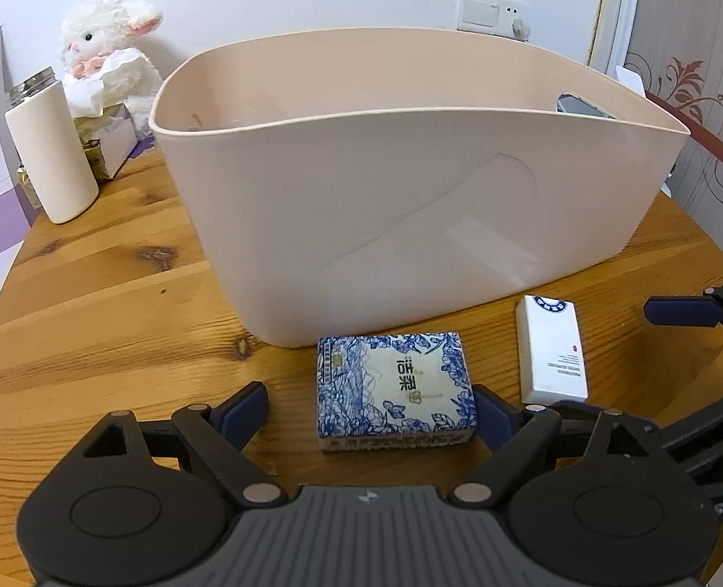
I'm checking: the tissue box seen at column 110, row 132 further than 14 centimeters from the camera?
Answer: Yes.
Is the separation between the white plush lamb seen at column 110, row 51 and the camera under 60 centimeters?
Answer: Yes.
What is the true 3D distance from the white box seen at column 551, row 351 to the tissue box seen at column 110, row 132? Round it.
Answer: 44 centimeters.
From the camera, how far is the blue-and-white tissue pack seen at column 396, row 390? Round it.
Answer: 13 centimeters.
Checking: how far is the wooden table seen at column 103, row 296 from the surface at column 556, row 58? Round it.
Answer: 40 centimeters.
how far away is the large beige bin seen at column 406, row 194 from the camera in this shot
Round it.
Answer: 11 centimeters.
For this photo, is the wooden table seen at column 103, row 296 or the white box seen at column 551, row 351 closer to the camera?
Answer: The white box.
